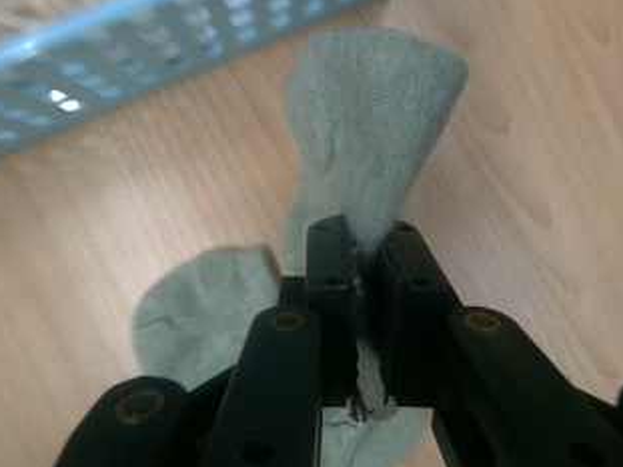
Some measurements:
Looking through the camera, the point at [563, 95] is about 0.205m away.
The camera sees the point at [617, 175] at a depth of 0.208m.
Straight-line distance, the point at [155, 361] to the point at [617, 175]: 0.235m.
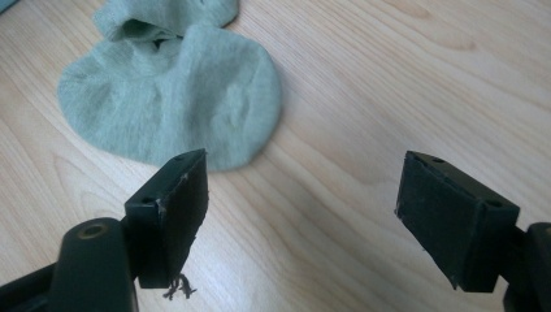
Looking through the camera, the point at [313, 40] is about 0.176m away.
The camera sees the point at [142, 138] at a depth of 0.168m.
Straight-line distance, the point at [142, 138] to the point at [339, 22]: 0.142m.
